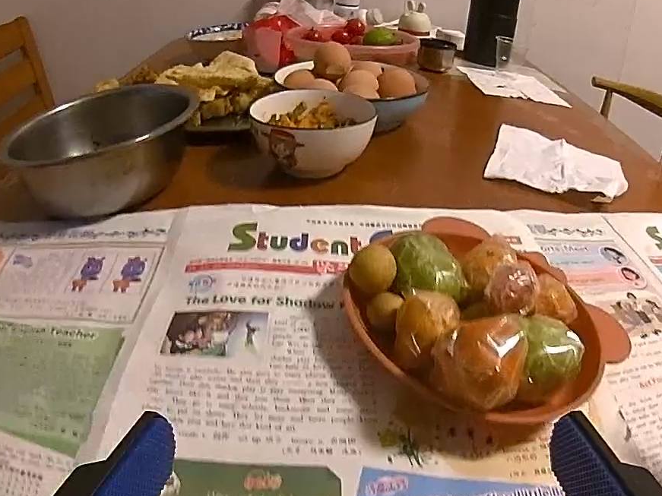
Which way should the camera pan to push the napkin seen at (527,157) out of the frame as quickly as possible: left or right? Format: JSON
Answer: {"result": "left"}
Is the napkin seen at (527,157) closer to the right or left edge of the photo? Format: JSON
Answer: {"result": "right"}
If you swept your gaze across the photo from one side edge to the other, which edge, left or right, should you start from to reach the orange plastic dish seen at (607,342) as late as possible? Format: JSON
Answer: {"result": "left"}
